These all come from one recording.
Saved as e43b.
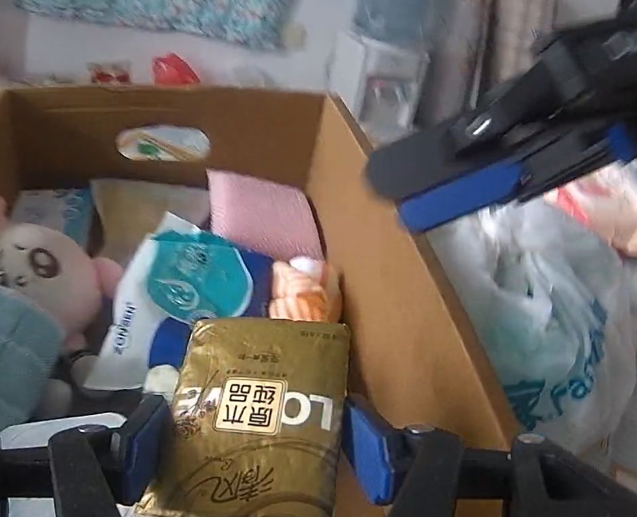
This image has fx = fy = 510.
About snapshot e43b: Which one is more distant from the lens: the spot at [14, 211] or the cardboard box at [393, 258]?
the spot at [14, 211]
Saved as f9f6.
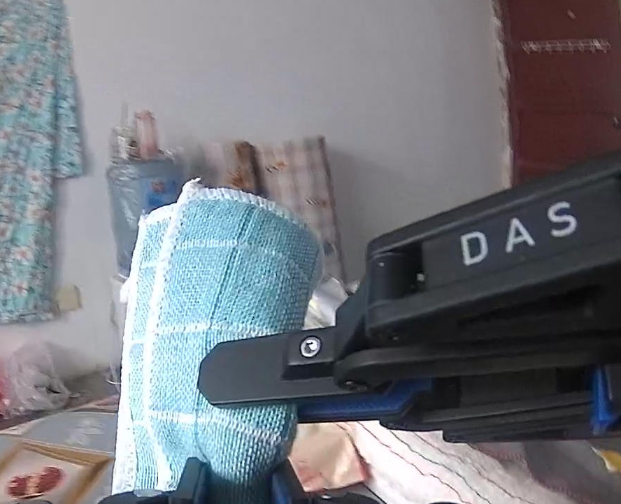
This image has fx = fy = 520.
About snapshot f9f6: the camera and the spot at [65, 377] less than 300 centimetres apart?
yes
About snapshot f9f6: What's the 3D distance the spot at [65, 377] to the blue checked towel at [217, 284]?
approx. 184.4 centimetres
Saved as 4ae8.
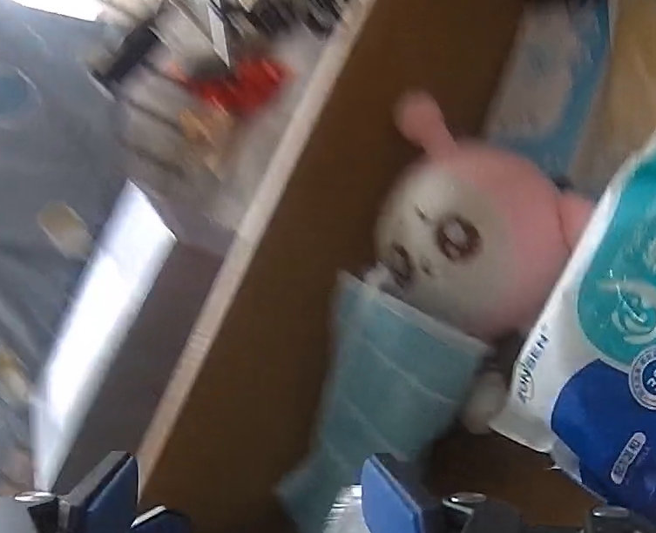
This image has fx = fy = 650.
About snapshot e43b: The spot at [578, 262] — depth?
approx. 33.1 centimetres
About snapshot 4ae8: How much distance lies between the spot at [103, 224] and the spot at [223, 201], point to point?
approx. 55.3 centimetres
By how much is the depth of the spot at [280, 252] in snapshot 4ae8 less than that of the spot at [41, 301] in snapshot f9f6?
132.4 centimetres
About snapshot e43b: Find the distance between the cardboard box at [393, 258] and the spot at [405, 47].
approx. 163.6 centimetres
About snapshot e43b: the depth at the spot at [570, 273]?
approx. 31.7 centimetres
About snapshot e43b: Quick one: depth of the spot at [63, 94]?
approx. 38.9 centimetres
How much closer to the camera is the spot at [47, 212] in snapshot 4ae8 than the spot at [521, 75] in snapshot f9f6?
59.9 centimetres
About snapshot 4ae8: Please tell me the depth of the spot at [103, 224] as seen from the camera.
approx. 219.9 centimetres
